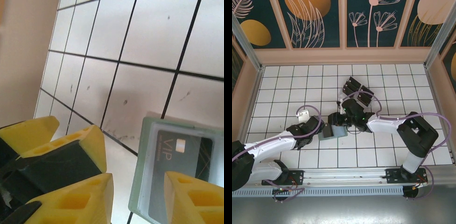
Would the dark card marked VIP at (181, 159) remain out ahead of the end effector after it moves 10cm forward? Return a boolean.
false
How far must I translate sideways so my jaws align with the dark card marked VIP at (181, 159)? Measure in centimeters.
4.2 to the right
